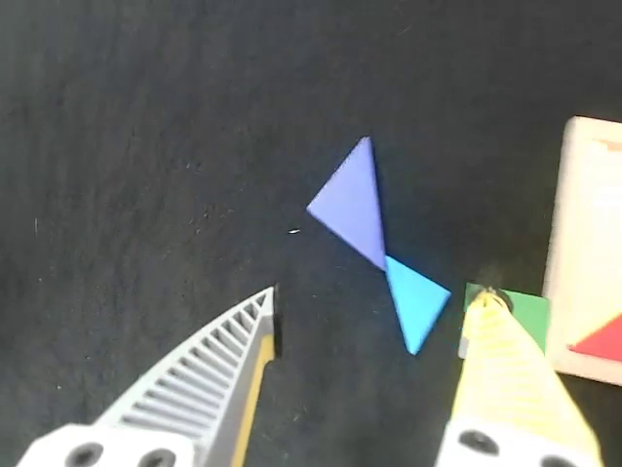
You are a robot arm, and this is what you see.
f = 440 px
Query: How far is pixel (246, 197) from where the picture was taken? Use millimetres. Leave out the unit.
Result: 226
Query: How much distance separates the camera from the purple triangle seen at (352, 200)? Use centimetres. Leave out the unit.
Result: 21.7
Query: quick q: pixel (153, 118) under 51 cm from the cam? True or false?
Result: True
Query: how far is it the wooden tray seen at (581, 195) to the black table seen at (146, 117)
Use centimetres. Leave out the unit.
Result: 22.0
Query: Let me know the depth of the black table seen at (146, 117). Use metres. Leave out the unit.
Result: 0.232
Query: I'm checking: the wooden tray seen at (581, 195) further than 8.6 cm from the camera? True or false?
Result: True
